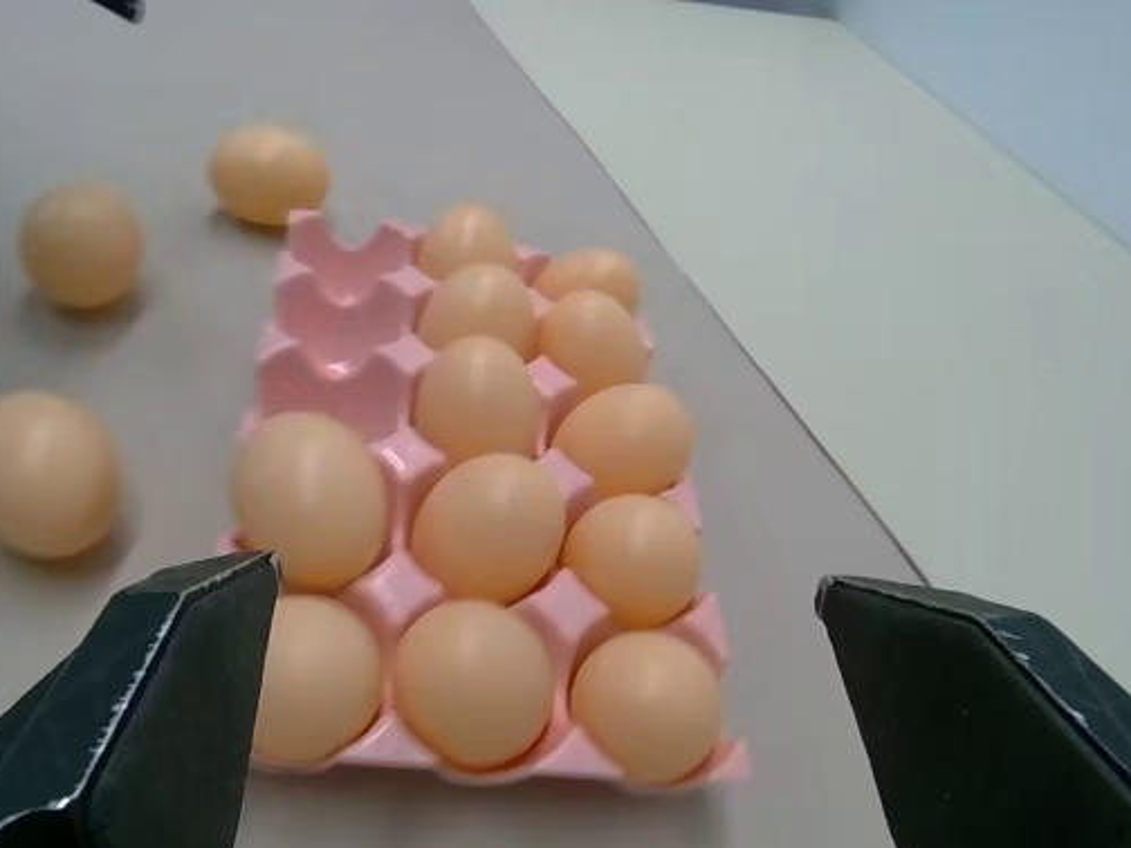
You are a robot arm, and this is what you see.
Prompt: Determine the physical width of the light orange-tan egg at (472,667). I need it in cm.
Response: 4.0 centimetres

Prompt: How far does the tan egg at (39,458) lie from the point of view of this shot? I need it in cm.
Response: 22.9 centimetres

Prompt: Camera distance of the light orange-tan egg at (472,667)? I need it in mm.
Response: 204 millimetres

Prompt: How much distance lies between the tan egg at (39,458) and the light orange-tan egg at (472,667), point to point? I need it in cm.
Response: 12.6 centimetres

